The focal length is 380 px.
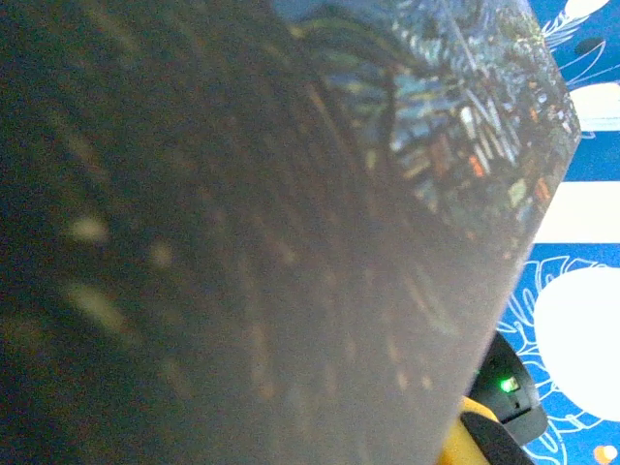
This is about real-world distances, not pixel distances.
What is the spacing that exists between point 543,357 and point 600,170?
364mm

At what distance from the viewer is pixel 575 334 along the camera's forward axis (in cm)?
63.2

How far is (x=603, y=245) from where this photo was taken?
2.191 feet

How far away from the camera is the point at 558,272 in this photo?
2.163 feet

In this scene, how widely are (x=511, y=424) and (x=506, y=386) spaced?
24 mm

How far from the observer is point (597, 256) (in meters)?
0.663

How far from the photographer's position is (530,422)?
0.772 feet

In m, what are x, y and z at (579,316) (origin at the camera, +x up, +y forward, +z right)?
(-0.143, 0.639, 0.456)

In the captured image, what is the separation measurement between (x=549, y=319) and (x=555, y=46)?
42.8 cm

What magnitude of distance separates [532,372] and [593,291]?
0.180m

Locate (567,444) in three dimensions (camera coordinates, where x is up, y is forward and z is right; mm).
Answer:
(-332, 590, 402)

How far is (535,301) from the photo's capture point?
25.53 inches

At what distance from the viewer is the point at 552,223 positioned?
68.1cm

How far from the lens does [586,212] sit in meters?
0.683

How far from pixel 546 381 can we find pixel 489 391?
49.1cm

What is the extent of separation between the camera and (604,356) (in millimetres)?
620

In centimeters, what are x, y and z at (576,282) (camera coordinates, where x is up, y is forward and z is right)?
(-8.8, 65.4, 46.2)
